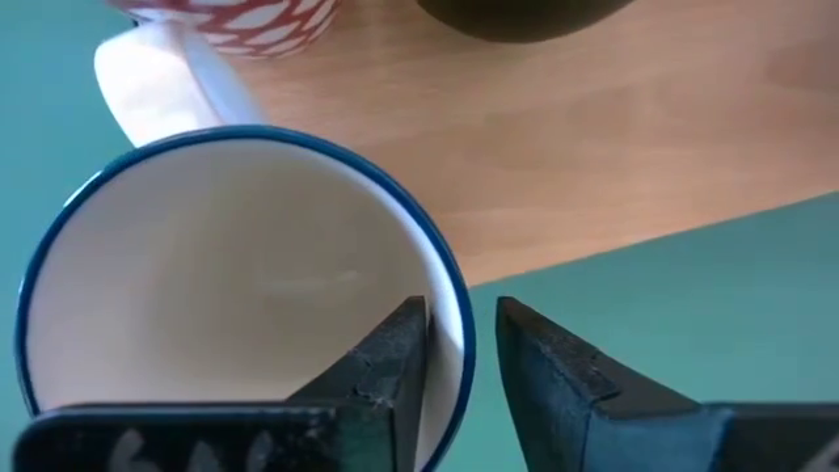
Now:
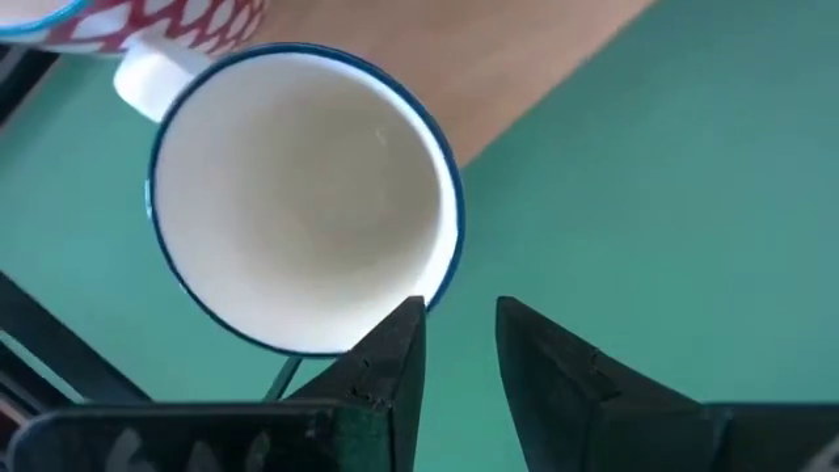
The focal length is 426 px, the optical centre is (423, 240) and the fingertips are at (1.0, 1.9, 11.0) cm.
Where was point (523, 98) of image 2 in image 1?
[548, 255]
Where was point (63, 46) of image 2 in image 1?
out of view
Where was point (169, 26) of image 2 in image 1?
[208, 22]
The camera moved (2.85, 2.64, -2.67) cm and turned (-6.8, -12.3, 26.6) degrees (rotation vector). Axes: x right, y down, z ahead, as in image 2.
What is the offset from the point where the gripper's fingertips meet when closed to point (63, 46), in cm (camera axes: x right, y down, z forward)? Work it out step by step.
In image 1: out of view, so can't triangulate
Estimated depth ≈ 11.4 cm
Right of the camera ≈ -9.8 cm
Down from the camera ≈ -5.3 cm
From the fingertips = (right, down, depth) - fingertips = (-9.8, -5.3, 11.4) - (1.0, 1.9, 11.0) = (-10.8, -7.2, 0.4) cm
Between the fingers? no
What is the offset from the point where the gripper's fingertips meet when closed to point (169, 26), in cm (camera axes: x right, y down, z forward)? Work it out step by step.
In image 1: (208, 22)
Lens distortion: small
Without the rotation = (208, 22) rotated by (6.8, 12.3, -26.6) degrees = (223, 79)
Parallax in x = 223 - 169 = 54 px
Pixels from centre = 223 - 423 = -200 px
Depth = (focal length * move right - pixels from centre * move ahead) / parallax = (426 * 2.85 - (-200) * (-2.67)) / 54 = (1214.1 - 534) / 54 = 680.1 / 54 = 12.6 cm
Right of the camera = (x - centre x) * depth / focal length = (169 - 423) * 12.6 / 426 = -7.5 cm
Down from the camera = (y - centre y) * depth / focal length = (26 - 240) * 12.6 / 426 = -6.3 cm
From the fingertips = (right, down, depth) - fingertips = (-7.5, -6.3, 12.6) - (1.0, 1.9, 11.0) = (-8.5, -8.2, 1.6) cm
Between the fingers? no
